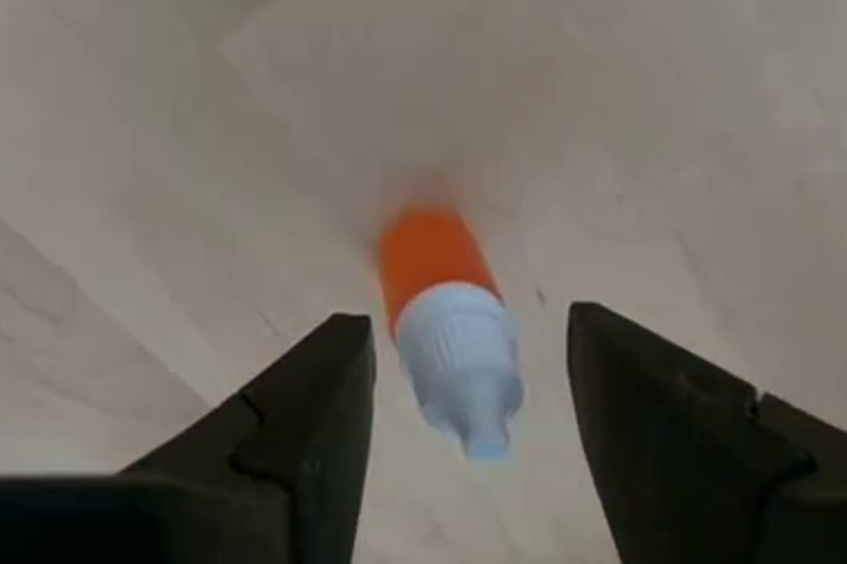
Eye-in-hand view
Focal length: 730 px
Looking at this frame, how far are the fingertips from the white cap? 0.9 centimetres, roughly.
